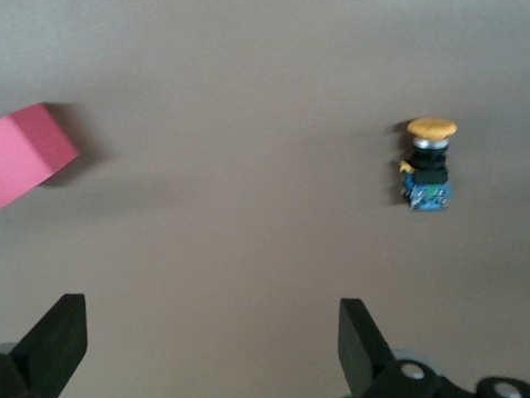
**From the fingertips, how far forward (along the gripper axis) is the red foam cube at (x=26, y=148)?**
approximately 7.2 inches

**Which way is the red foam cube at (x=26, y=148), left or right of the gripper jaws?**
left

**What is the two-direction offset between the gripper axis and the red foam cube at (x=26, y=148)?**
6.3 inches left; 2.2 inches up

